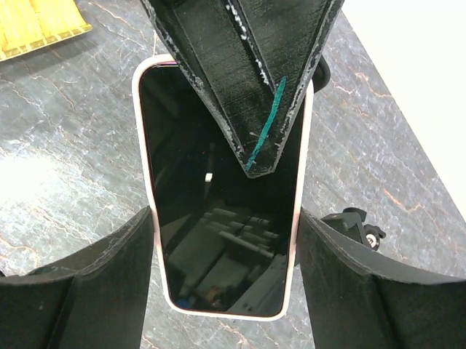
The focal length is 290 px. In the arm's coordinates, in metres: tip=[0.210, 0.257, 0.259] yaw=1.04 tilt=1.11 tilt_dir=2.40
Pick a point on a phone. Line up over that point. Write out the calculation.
Phone: pixel (226, 225)
Spot straight below the gripper: (228, 214)
Error right in the image ~ -0.003 m
Error up in the image ~ -0.005 m
Image right, in the arm's axes = (cos(yaw), sin(yaw)) = (cos(1.04), sin(1.04)) = (0.506, 0.862)
Image up, in the arm's axes = (-sin(yaw), cos(yaw)) = (-0.862, 0.506)
Move = error right * image right + error up * image up = -0.003 * (0.506, 0.862) + (-0.005) * (-0.862, 0.506) = (0.003, -0.005) m
New position = tip + move = (0.210, 0.257) + (0.003, -0.005) = (0.213, 0.252) m
Distance to move = sqrt(0.003**2 + (-0.005)**2) = 0.006 m
Lined up before moving (within 0.02 m)? 0.006 < 0.02, so yes
